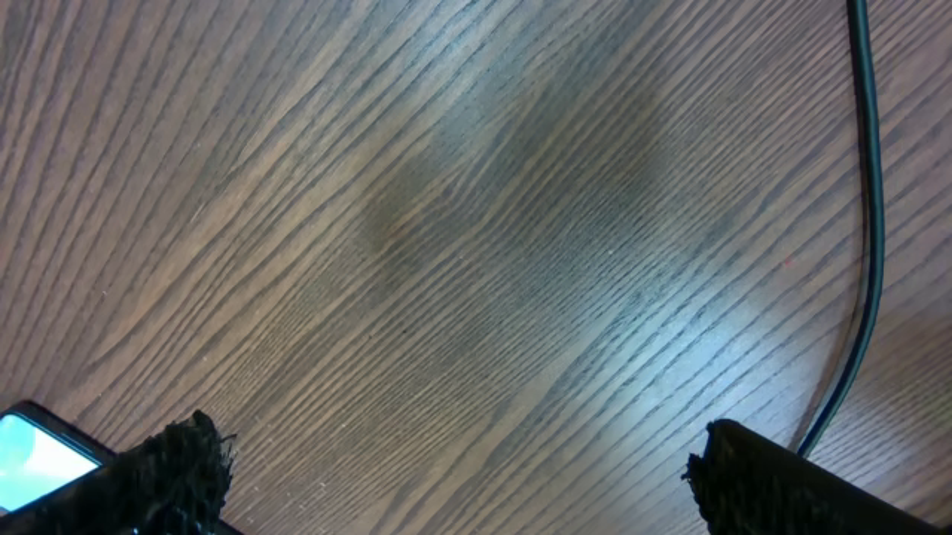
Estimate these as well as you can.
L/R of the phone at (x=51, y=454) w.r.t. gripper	left
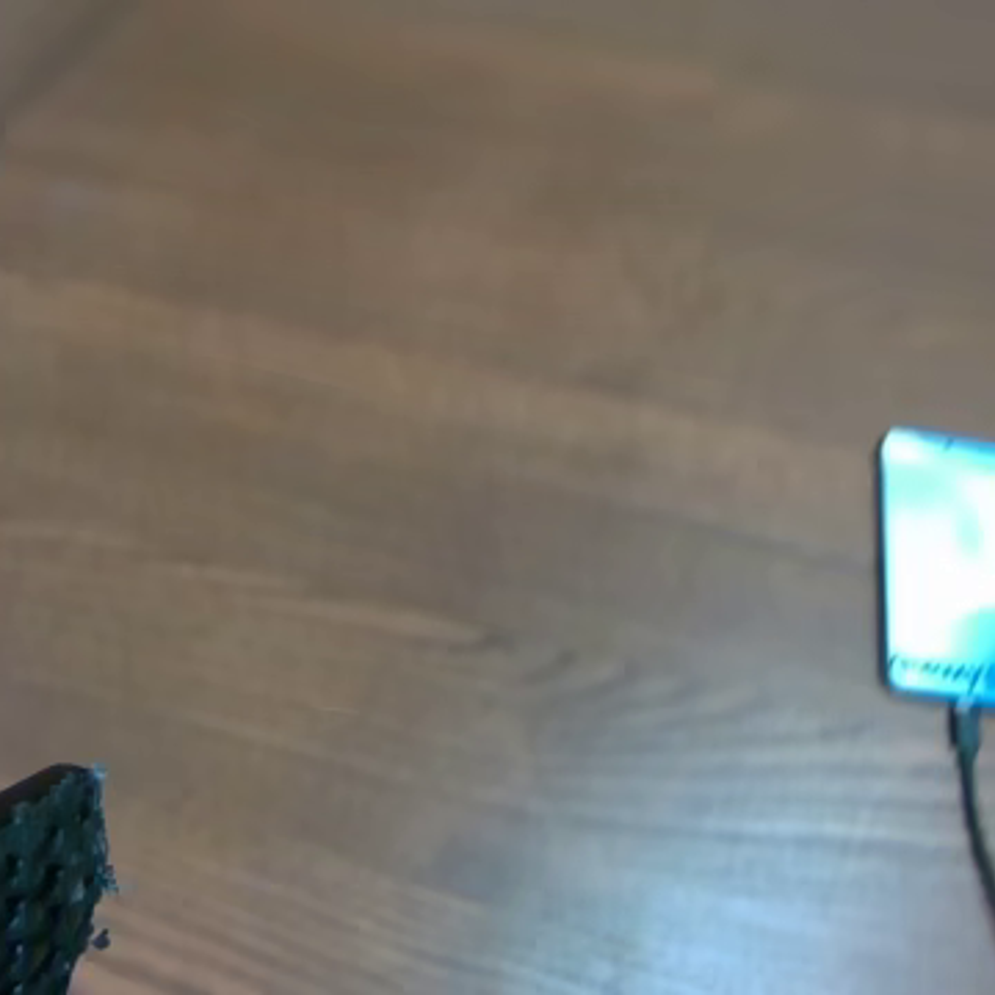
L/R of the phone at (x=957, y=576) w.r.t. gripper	right
